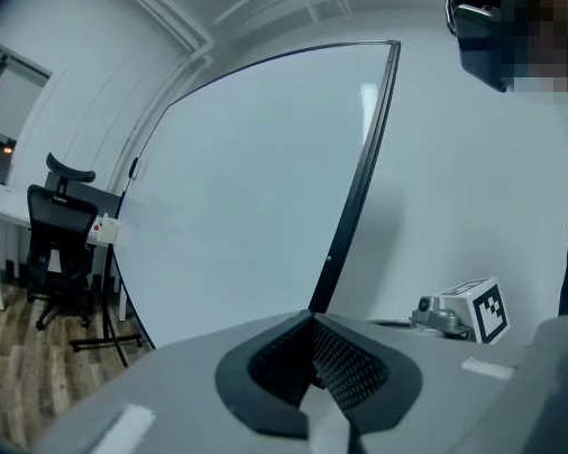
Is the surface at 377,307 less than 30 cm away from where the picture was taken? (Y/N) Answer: N.
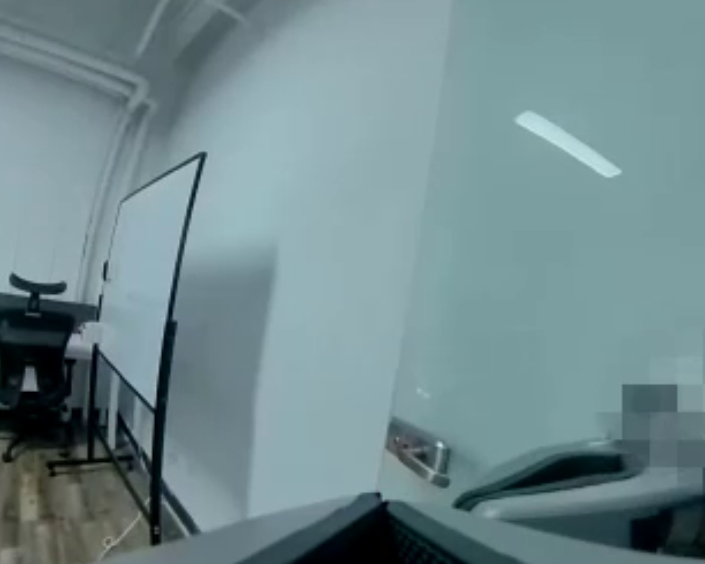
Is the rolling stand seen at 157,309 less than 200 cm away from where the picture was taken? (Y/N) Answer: Y.
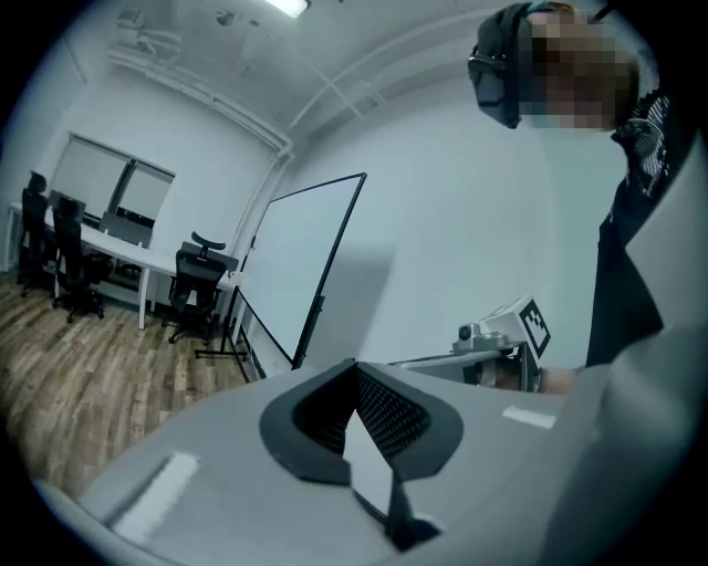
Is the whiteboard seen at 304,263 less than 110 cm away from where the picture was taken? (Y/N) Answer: Y.
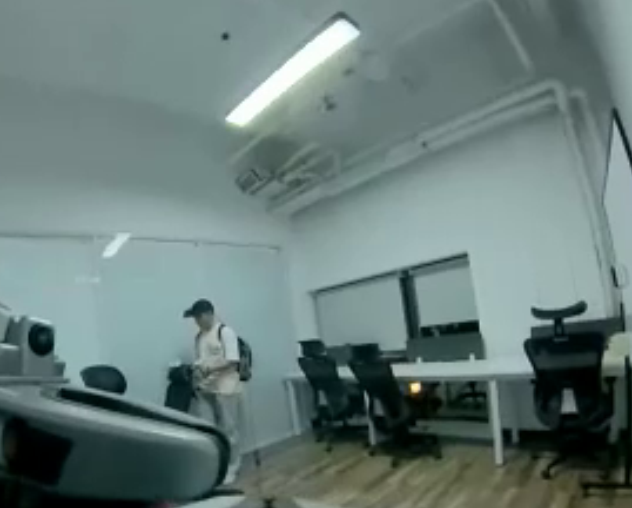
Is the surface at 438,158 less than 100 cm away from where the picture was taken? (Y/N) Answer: N.
